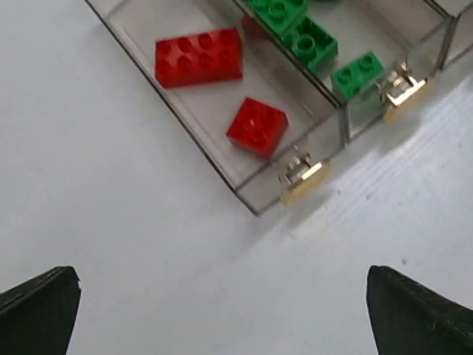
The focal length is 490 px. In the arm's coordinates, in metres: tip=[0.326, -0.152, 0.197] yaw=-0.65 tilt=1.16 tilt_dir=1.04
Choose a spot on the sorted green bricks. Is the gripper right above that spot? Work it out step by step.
Sorted green bricks: at (268, 0)
Going straight down, the gripper lands at: (299, 317)
Offset right in the picture ~ -0.011 m
Offset up in the picture ~ 0.226 m
Picture right, in the arm's axes = (cos(yaw), sin(yaw)) = (cos(-0.65), sin(-0.65)) = (0.796, -0.605)
Picture up, in the arm's axes = (-sin(yaw), cos(yaw)) = (0.605, 0.796)
Move = offset right * picture right + offset up * picture up = -0.011 * (0.796, -0.605) + 0.226 * (0.605, 0.796) = (0.128, 0.187) m
Goal = tip + move = (0.326, -0.152) + (0.128, 0.187) = (0.454, 0.035) m
Length of the move = sqrt(0.128**2 + 0.187**2) = 0.227 m
Lined up (within 0.02 m)? 0.227 >= 0.02, so no
